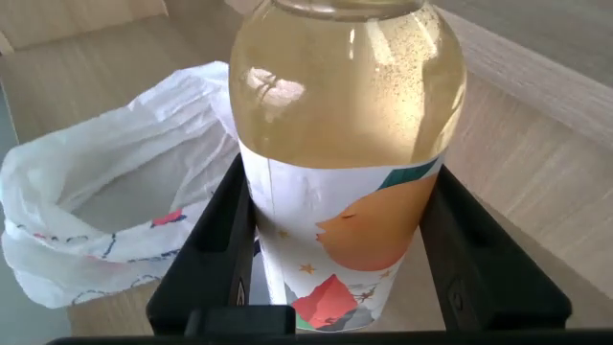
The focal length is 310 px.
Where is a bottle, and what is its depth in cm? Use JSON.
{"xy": [348, 70], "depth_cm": 7.0}
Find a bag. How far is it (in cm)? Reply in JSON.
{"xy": [109, 183], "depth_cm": 40.9}
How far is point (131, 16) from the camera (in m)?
0.668
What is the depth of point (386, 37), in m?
0.070
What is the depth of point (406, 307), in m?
0.337
